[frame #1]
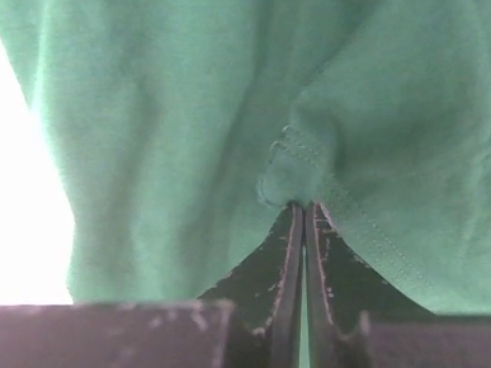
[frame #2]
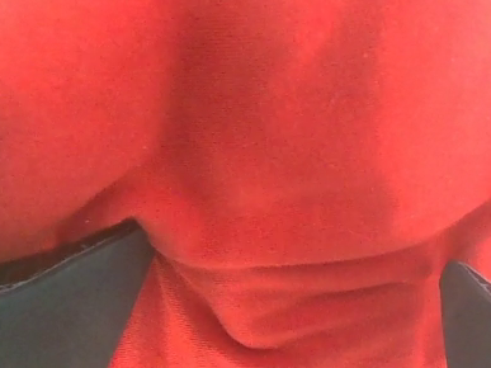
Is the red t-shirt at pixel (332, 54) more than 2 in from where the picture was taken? yes
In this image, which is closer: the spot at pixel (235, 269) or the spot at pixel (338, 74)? the spot at pixel (338, 74)
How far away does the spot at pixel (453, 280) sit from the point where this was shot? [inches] 5.2 in
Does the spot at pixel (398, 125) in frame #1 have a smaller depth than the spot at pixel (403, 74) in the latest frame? no
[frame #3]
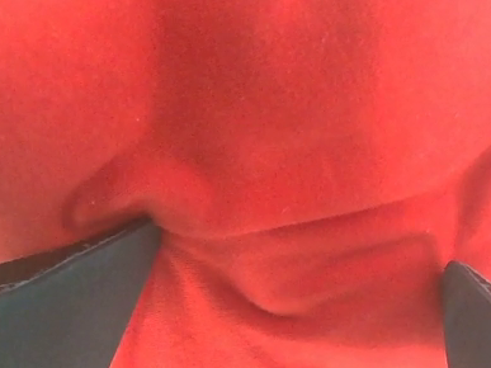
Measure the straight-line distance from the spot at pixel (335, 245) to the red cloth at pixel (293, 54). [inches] 2.0 in
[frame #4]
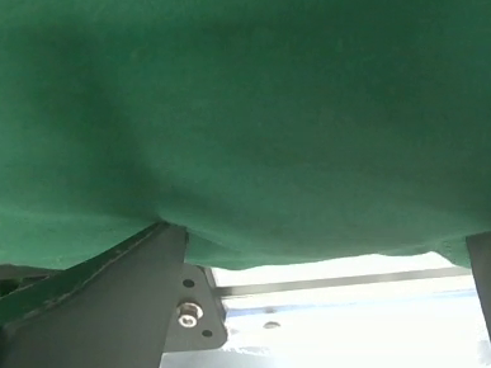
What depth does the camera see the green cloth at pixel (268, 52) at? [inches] 4.4 in
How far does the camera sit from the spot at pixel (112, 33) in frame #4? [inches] 4.5 in
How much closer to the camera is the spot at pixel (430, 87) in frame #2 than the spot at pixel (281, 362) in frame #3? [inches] 1.3 in
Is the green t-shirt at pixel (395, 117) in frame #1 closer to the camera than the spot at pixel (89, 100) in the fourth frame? no
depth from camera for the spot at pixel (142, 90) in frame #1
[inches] 5.9 in
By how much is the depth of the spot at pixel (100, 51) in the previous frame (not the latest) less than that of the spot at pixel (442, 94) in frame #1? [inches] 1.2 in
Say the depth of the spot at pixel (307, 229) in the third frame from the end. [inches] 5.2 in
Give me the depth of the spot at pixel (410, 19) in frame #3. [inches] 4.2 in
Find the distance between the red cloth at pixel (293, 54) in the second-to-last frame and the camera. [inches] 4.4 in
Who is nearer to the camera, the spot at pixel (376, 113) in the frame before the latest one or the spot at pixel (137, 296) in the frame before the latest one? the spot at pixel (376, 113) in the frame before the latest one
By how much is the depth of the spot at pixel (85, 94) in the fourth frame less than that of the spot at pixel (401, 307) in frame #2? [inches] 0.8 in
